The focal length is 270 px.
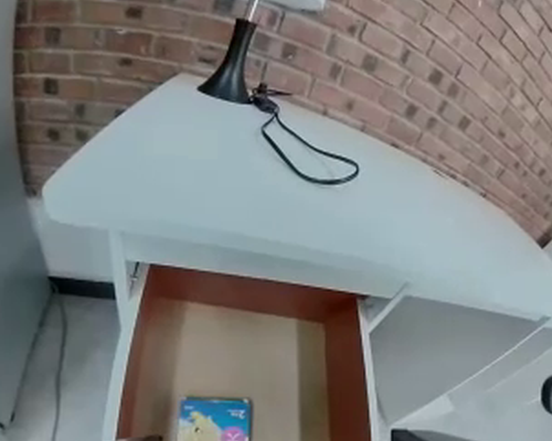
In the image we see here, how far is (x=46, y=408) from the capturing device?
512 millimetres

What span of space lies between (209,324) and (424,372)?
766mm

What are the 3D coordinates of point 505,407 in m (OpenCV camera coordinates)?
(1.260, 0.909, 0.995)

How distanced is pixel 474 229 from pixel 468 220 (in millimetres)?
44

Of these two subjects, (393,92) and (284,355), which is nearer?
(284,355)

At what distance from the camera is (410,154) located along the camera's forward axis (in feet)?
2.773

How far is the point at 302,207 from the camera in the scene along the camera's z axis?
9.02 inches

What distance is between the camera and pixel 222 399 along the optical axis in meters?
0.292

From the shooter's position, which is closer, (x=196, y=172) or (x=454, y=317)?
(x=196, y=172)

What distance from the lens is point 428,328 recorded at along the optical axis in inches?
30.97

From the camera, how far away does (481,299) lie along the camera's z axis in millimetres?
238

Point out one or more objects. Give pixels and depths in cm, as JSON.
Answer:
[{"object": "drawer floor", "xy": [291, 423], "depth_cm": 30.9}]

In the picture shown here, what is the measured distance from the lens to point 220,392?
311 mm

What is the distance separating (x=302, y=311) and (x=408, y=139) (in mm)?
666

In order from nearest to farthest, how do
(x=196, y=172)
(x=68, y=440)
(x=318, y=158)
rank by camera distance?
(x=196, y=172), (x=318, y=158), (x=68, y=440)

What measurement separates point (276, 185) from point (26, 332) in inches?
34.75

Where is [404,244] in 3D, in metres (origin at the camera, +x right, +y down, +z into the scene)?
(0.122, 0.018, 0.252)

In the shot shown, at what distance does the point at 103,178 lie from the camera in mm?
175
